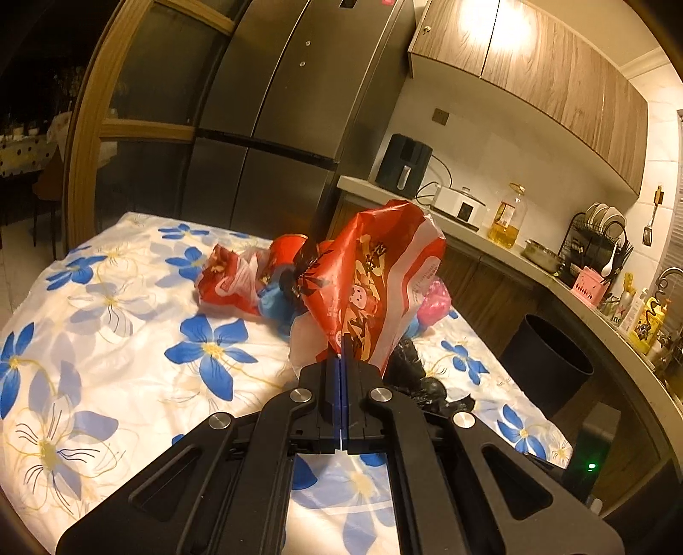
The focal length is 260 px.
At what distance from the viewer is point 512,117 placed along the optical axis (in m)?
1.035

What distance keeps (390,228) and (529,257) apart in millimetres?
1428

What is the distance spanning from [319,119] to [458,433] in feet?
3.139

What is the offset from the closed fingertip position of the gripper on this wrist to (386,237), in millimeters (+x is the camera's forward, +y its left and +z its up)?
(35, -30, 62)

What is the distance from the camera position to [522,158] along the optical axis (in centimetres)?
115.8

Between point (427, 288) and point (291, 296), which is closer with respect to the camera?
point (427, 288)

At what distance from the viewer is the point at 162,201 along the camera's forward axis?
3.550ft

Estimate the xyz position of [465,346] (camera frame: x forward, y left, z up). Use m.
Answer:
(0.432, -0.230, -0.121)

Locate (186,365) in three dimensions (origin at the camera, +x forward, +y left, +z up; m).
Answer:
(0.189, 0.130, -0.073)

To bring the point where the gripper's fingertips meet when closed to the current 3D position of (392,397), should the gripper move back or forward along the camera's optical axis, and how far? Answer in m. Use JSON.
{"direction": "back", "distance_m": 0.051}

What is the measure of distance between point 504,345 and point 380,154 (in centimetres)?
123.2

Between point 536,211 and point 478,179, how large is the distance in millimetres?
429

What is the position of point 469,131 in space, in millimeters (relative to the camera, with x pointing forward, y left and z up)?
(1212, -747, 854)

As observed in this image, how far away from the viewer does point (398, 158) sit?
1156mm

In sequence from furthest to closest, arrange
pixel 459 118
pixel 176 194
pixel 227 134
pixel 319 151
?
1. pixel 459 118
2. pixel 176 194
3. pixel 227 134
4. pixel 319 151

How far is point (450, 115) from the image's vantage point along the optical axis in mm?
1212

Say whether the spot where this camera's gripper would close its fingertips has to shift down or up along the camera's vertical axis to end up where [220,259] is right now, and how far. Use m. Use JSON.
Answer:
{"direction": "up", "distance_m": 0.058}

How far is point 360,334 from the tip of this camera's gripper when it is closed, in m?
0.017

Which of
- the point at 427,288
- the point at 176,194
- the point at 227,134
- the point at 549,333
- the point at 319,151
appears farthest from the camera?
the point at 176,194

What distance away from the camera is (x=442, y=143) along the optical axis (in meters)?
1.282

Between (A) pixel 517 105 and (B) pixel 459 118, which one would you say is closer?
(A) pixel 517 105

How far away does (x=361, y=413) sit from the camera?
0.077 m

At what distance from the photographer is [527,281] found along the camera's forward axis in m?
0.889

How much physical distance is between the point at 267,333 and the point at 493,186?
1.512 m

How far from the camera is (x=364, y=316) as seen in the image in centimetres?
14.8

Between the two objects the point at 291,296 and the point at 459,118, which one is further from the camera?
the point at 459,118

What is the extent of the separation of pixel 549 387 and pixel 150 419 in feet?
1.902
